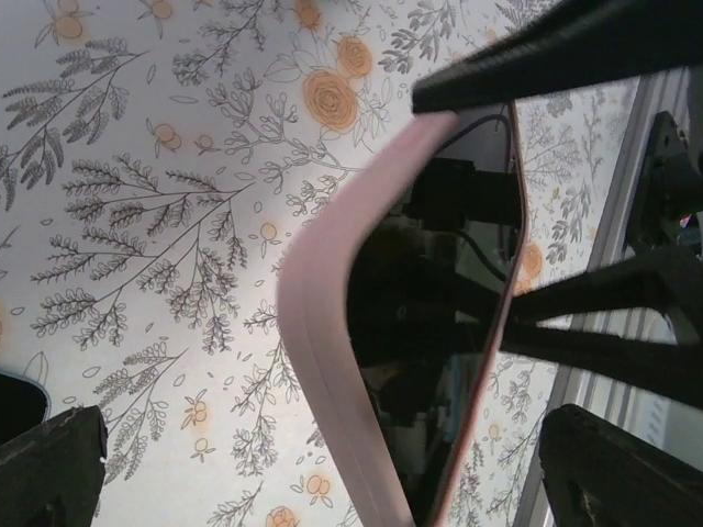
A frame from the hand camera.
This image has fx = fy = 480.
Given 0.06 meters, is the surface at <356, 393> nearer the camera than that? no
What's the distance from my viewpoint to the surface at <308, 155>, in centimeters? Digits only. 27.0
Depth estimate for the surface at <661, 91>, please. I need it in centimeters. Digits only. 57.6
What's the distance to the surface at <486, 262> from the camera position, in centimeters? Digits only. 14.6
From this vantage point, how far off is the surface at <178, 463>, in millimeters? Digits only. 201
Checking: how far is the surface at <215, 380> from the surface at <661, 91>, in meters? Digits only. 0.609
